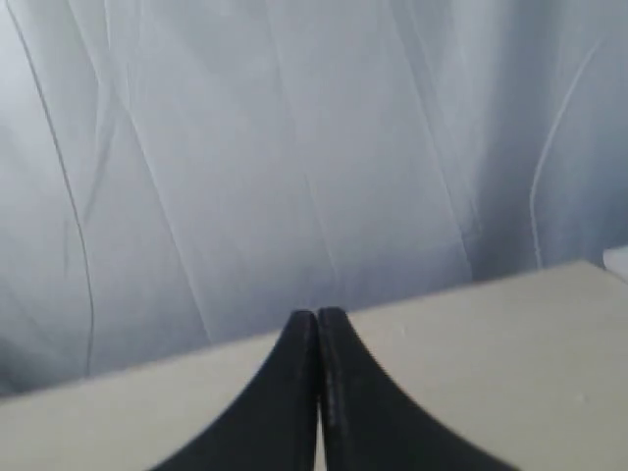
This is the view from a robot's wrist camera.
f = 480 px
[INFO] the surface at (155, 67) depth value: 30.9 in
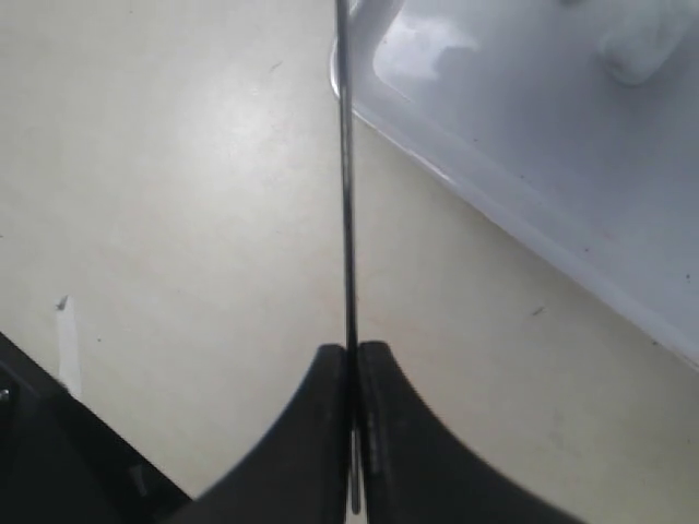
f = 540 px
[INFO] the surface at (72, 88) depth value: 14.6 in
